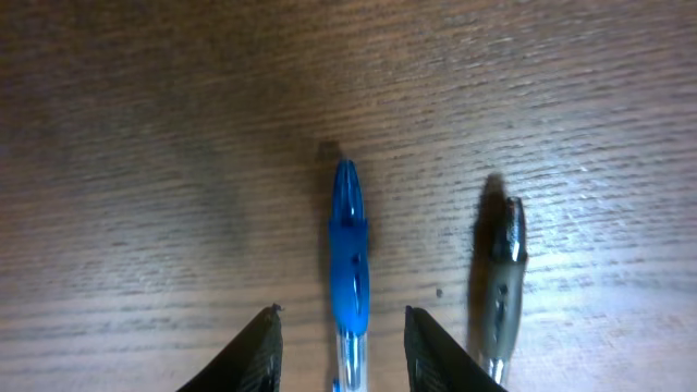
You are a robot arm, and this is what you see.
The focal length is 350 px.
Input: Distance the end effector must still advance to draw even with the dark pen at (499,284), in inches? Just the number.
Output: 0.5
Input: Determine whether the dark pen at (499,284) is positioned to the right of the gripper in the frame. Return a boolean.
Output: True
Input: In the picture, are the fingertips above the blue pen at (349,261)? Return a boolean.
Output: False
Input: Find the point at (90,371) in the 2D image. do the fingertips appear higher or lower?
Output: Higher
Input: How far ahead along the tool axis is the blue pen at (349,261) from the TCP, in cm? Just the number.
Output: 1.1
